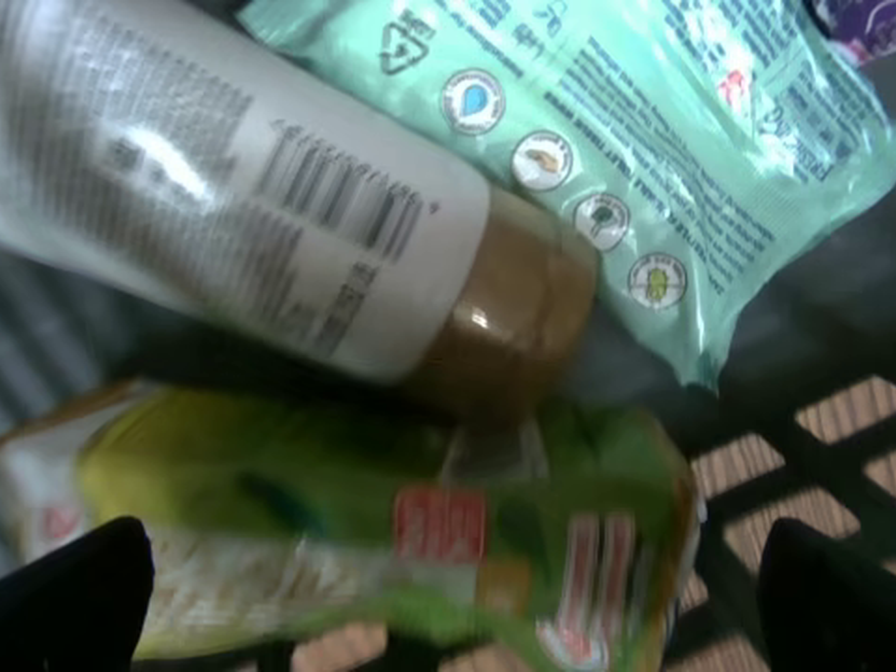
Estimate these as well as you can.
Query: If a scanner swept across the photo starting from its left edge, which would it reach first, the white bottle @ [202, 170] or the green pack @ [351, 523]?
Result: the white bottle
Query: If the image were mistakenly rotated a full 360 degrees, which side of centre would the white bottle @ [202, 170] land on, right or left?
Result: left
